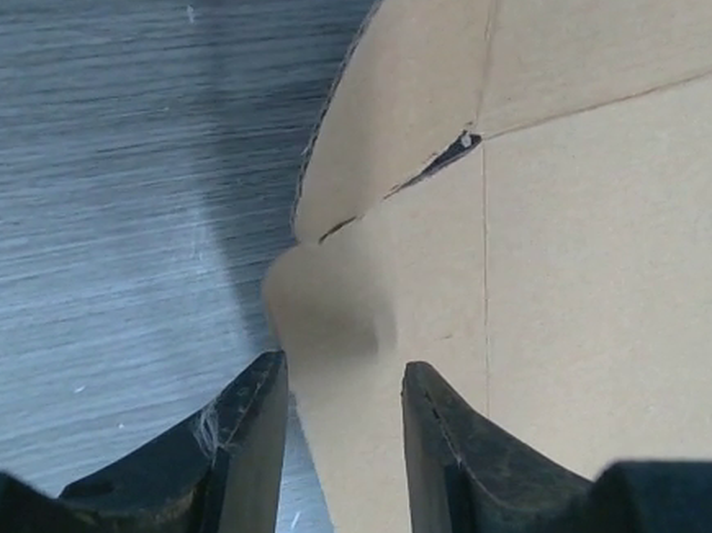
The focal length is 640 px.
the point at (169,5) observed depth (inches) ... 7.4
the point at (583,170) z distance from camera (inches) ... 8.9
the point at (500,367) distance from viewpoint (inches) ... 9.3
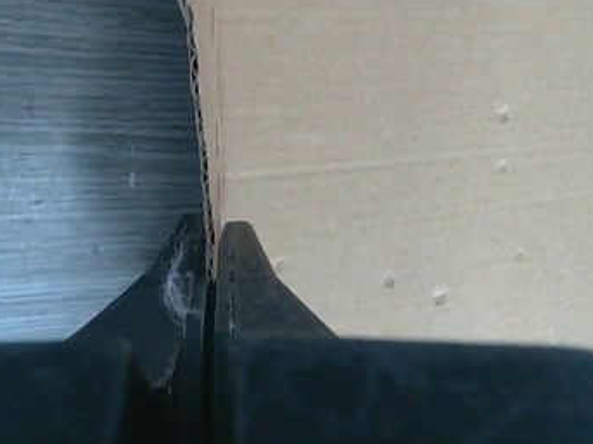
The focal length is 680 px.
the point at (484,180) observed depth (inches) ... 9.0
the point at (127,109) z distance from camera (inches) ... 7.0
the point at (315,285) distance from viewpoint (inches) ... 8.4
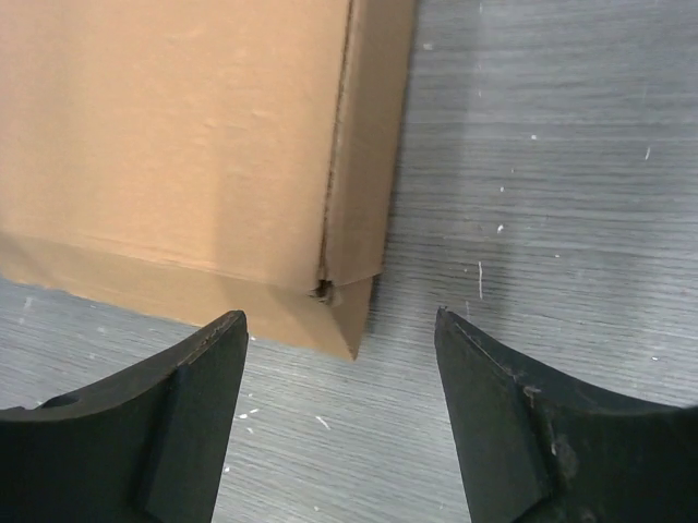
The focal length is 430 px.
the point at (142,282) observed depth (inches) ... 8.3
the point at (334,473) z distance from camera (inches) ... 9.1
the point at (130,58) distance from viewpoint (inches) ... 7.3
